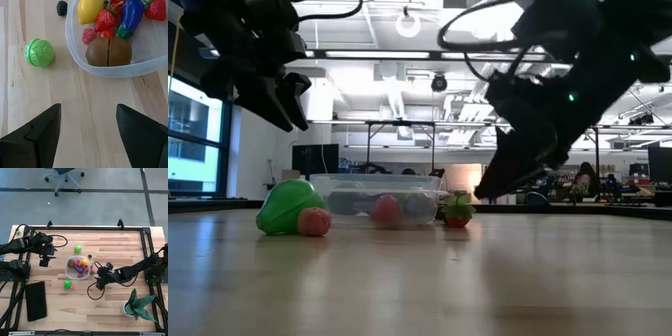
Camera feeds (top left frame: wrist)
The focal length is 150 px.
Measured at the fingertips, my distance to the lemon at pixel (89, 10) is 19.1cm.
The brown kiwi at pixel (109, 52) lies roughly 11.9cm from the fingertips.
